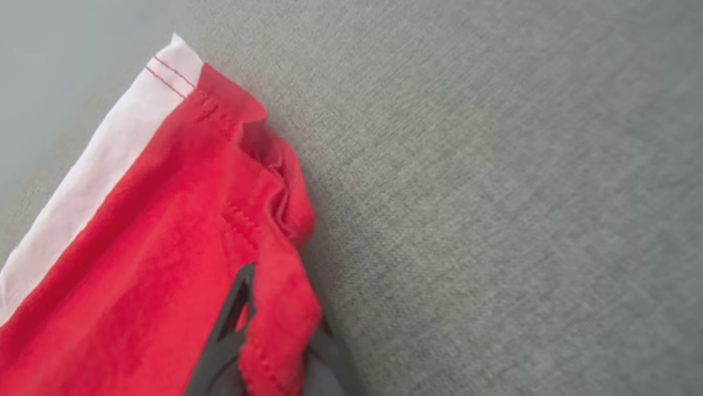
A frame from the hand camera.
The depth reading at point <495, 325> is 0.09 m.
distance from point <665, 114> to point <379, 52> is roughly 0.08 m
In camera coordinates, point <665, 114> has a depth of 0.10 m.
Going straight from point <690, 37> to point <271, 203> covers 0.10 m.
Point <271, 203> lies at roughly 0.12 m from the camera.
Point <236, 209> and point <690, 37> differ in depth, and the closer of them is point <690, 37>.
